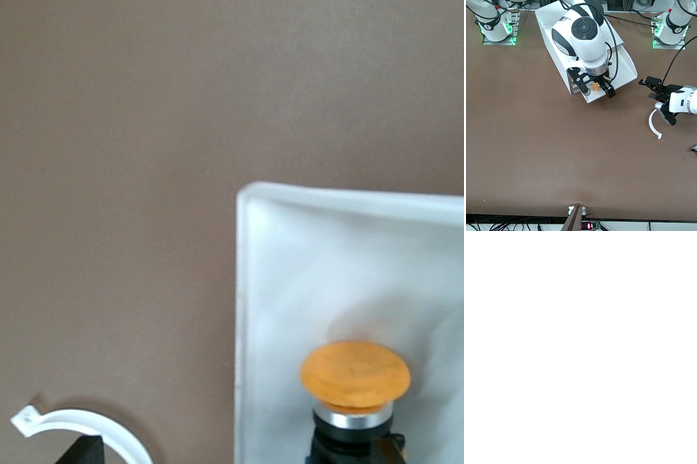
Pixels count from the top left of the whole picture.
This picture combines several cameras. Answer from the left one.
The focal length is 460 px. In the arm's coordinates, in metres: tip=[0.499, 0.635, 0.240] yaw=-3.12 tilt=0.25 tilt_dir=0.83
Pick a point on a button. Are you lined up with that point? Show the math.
Button: at (355, 406)
Going straight down, the gripper lands at: (257, 404)
Gap right in the picture: about 0.039 m
Gap up in the picture: about 0.011 m
Picture right, in the arm's axes = (cos(yaw), sin(yaw)) = (cos(-3.12), sin(-3.12)) = (-1.000, -0.022)
Picture up, in the arm's axes = (-sin(yaw), cos(yaw)) = (0.022, -1.000)
Move = gap right * picture right + gap up * picture up = 0.039 * (-1.000, -0.022) + 0.011 * (0.022, -1.000) = (-0.039, -0.012) m
New position = tip + move = (0.499, 0.635) + (-0.039, -0.012) = (0.460, 0.623) m
Length of the move = sqrt((-0.039)^2 + (-0.012)^2) = 0.041 m
Lined up (within 0.02 m)? 0.041 >= 0.02, so no
